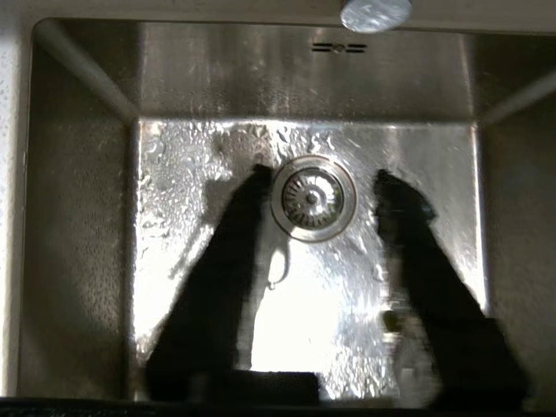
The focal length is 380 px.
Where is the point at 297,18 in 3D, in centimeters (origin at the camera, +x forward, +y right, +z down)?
(30.0, 1.6, -15.1)

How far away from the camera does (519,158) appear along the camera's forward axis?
0.423 metres

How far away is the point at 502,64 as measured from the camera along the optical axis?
1.173 feet

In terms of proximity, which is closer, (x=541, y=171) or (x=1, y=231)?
(x=1, y=231)

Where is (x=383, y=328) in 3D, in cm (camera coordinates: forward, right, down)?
(49.5, 14.0, 15.9)

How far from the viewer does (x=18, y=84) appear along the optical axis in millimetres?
282

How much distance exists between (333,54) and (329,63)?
1.7 cm

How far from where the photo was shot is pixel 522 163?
0.419m

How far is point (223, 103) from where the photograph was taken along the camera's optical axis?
45.6 cm

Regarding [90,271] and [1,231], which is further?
[90,271]

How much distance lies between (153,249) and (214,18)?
302 millimetres

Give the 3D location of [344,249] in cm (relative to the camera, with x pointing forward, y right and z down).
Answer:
(50.3, 8.9, 5.5)

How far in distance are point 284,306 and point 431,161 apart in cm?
27.9

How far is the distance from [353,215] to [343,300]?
11.4 centimetres

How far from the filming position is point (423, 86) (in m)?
0.408

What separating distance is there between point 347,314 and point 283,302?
8.7cm

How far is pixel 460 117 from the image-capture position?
19.42 inches

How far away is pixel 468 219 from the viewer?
50.2cm

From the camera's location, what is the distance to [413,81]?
15.72 inches

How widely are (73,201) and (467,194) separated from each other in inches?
18.63

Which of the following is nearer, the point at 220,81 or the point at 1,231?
the point at 1,231
